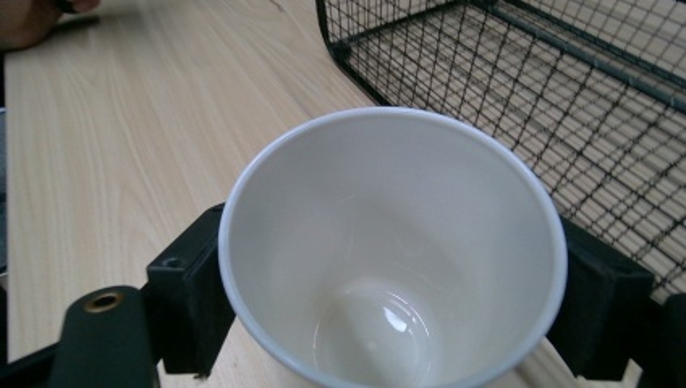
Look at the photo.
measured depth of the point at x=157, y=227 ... 21 centimeters
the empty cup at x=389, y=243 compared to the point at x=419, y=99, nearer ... The empty cup at x=389, y=243
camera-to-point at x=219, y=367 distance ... 16 centimeters
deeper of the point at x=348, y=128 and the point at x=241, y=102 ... The point at x=241, y=102
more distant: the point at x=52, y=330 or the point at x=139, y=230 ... The point at x=139, y=230
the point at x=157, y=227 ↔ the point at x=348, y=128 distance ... 18 centimeters
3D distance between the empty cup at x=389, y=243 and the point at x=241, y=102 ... 22 centimeters
